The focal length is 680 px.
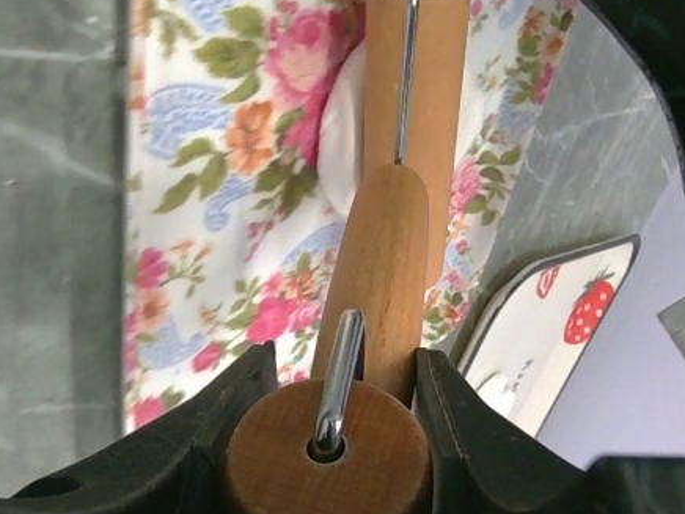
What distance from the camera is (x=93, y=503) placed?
0.214 feet

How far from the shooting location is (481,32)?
279 mm

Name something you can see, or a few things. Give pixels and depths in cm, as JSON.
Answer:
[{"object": "roller", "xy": [415, 58], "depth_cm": 20.0}, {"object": "dough", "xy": [337, 121], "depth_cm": 23.1}]

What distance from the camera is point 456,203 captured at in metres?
0.340

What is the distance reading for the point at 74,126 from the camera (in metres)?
0.177

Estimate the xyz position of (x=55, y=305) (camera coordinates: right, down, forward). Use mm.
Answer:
(-83, 14, 201)

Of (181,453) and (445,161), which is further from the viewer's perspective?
(445,161)

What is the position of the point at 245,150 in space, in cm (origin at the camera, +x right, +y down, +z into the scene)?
(-3.0, -3.4, 21.9)

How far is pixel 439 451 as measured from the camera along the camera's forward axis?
89 mm

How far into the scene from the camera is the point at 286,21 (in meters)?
0.204

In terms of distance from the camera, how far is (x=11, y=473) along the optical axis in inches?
8.76

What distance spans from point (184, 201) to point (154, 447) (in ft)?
0.434

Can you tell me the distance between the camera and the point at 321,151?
0.242 metres

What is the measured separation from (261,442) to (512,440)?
35mm

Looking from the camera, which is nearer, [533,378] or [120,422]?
[120,422]

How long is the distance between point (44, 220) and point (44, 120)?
2.9 centimetres

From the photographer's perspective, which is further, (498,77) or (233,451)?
(498,77)

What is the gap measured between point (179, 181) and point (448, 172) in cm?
8.6
